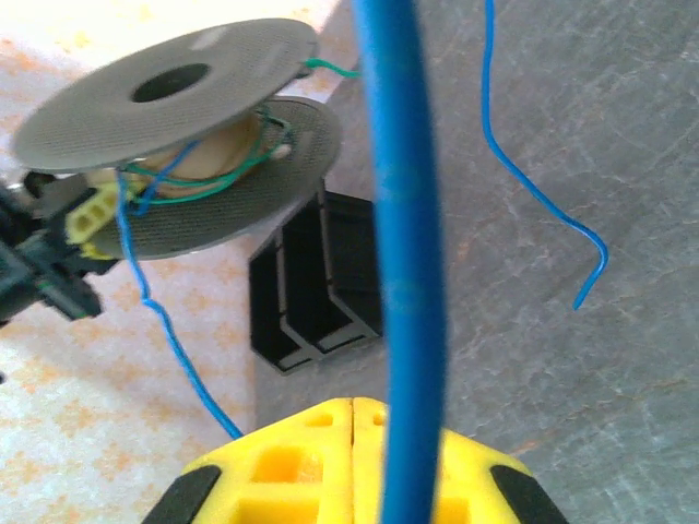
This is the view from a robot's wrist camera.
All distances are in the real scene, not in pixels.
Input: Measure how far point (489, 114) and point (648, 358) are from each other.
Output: 23.8 cm
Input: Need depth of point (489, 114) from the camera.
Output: 38.5 cm
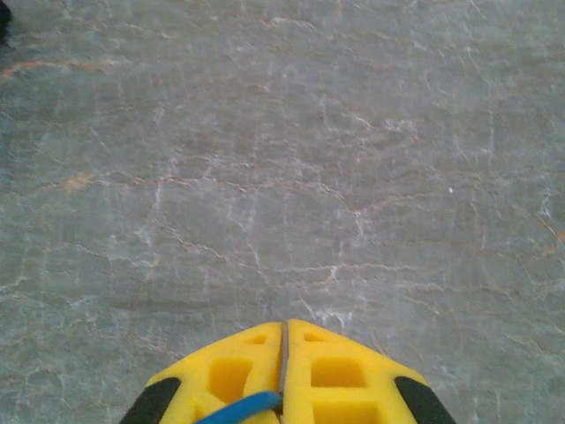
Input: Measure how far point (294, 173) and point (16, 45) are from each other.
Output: 24.9 cm
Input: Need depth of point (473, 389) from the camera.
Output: 22.4 cm
